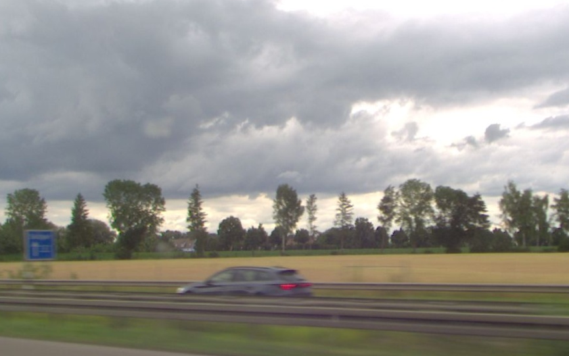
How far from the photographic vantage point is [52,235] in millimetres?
41109

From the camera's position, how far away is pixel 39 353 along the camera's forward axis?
10929mm

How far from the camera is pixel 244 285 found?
1909cm

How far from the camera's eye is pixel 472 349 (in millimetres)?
12453

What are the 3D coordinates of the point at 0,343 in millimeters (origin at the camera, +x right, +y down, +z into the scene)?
(-5516, 3090, 12553)

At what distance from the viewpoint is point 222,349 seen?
1081cm

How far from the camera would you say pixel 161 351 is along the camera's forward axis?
10999 millimetres

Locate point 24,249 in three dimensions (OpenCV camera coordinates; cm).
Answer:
(-1564, 417, 3946)

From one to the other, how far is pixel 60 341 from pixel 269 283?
7.19m

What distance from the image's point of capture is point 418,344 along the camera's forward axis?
13.0 metres

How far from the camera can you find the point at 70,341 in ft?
41.6

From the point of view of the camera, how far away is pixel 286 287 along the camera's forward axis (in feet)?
60.2

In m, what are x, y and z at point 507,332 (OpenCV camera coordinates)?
(3.06, 2.03, 8.55)

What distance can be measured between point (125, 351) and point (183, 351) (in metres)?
1.06
